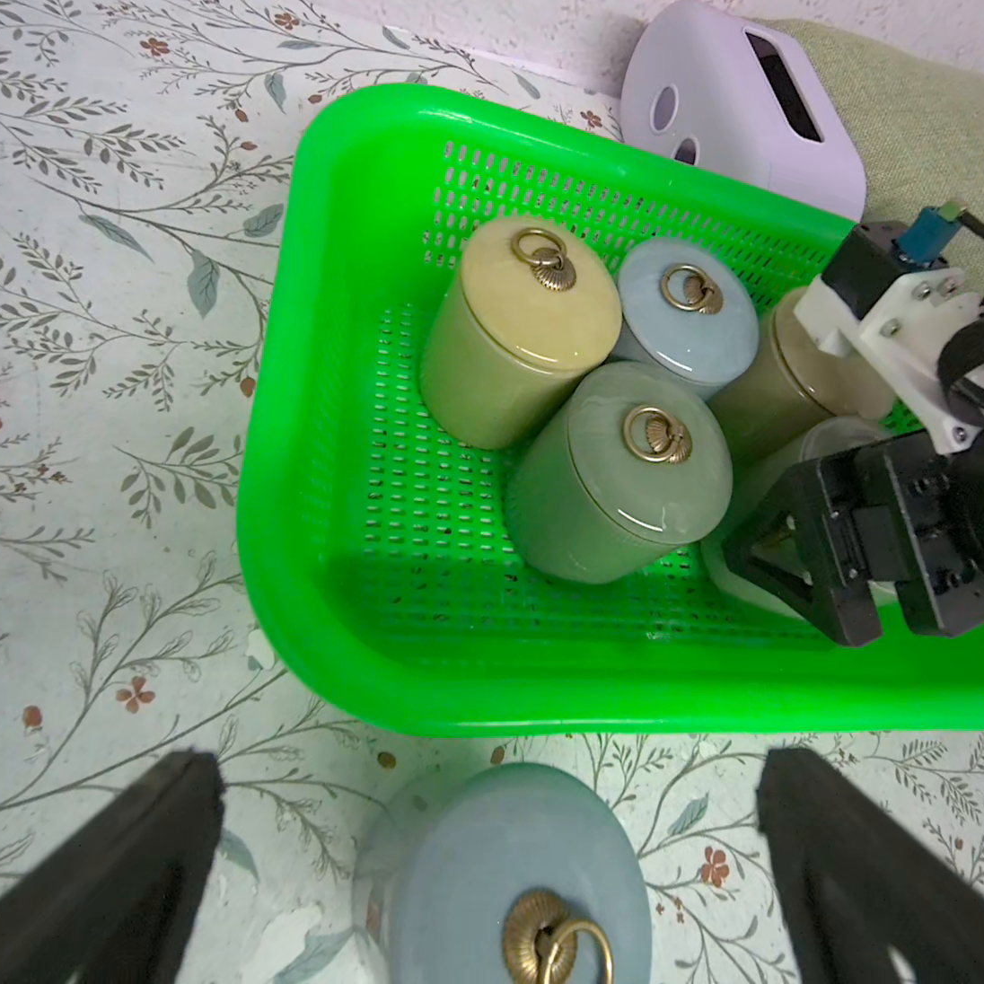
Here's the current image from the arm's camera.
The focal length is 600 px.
Prompt: Could you estimate how far the tea canister at pixel <526, 323> is from the camera?
Response: Approximately 0.253 m.

Prompt: I'd like to know the width of the tea canister at pixel <526, 323>.
Response: It's about 0.074 m across.

Prompt: What's the biggest dimension of the tea canister at pixel <526, 323>?
Response: 0.109 m end to end.

Prompt: Tell me how far into the scene the green basket sits, measured from the camera.
Response: Roughly 0.273 m from the viewpoint.

